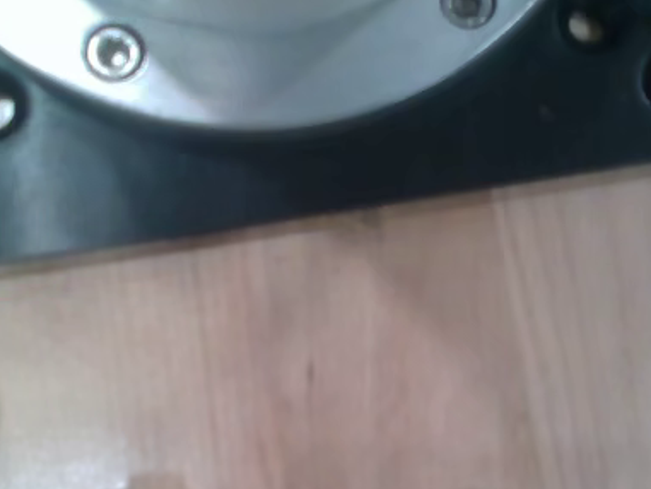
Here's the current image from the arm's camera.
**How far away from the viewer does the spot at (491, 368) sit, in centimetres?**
17.1 cm.

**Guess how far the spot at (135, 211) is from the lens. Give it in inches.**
6.7 in.

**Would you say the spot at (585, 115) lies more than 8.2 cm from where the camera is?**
Yes.

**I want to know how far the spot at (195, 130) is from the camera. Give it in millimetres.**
156 mm.

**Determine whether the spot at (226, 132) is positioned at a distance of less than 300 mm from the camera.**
Yes.

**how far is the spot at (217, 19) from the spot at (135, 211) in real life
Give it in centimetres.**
5.4 cm.

